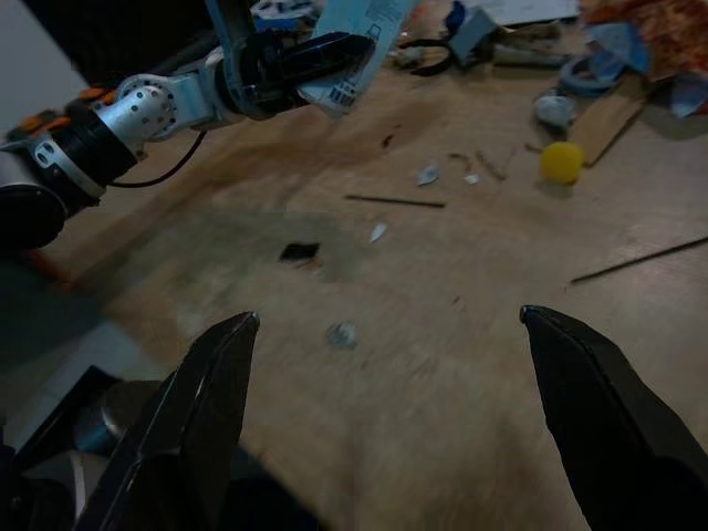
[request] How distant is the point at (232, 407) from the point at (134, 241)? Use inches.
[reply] 17.0 inches
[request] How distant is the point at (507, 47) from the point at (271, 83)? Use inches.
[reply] 11.7 inches
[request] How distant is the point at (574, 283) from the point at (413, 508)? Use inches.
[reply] 6.6 inches
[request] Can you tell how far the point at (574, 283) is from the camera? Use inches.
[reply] 11.0 inches
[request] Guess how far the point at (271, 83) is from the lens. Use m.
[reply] 0.338 metres
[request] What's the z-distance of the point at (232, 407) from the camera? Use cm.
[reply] 8.8 centimetres
